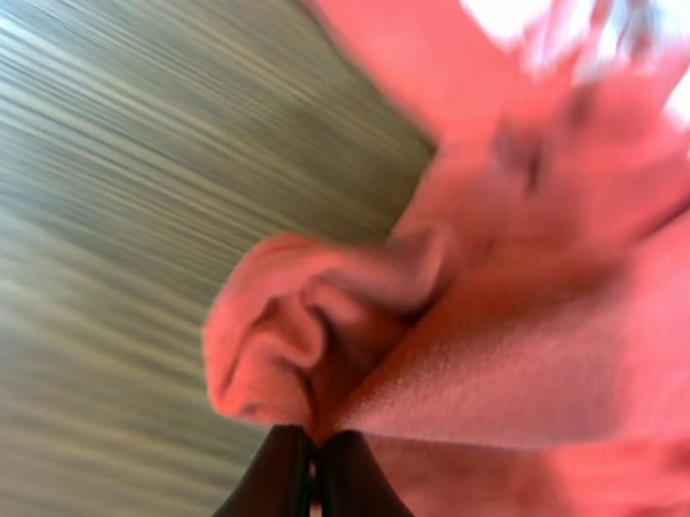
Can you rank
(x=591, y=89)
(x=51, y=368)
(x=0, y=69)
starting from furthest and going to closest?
1. (x=591, y=89)
2. (x=51, y=368)
3. (x=0, y=69)

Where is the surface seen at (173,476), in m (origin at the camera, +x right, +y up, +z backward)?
(-0.052, -0.066, -0.139)

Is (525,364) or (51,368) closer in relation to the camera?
(51,368)

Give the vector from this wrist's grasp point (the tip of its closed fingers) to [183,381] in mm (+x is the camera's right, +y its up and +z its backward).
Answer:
(-40, -1, -37)

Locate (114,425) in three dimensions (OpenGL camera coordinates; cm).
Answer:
(-6.6, -4.8, -13.0)

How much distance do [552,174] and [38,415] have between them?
0.167 m

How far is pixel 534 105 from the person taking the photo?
140 mm

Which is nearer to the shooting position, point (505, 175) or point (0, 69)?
point (0, 69)

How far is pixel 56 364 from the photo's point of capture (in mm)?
121

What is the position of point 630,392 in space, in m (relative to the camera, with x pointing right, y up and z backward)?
(0.100, -0.047, -0.168)

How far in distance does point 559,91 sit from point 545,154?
1.8 cm

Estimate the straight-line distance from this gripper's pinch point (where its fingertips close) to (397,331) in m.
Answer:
0.046

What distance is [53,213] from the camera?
4.38 inches

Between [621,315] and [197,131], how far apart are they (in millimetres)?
153

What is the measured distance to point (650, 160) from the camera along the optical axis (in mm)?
159

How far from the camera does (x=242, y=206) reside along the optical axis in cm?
12.3

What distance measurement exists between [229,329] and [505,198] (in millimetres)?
92

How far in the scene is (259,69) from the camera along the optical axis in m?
0.115

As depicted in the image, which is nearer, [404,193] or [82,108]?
[82,108]

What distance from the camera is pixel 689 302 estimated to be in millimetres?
181

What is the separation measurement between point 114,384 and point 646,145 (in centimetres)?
18.0

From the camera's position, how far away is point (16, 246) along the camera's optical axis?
0.111 metres

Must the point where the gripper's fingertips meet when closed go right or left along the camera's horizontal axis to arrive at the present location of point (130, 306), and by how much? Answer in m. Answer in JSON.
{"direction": "left", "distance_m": 0.052}

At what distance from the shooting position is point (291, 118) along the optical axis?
0.120 meters

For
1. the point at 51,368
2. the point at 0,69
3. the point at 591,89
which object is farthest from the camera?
the point at 591,89

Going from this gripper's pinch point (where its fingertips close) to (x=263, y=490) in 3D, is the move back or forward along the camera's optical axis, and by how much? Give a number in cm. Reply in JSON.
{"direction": "back", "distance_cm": 3.5}

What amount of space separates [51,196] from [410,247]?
0.311 feet
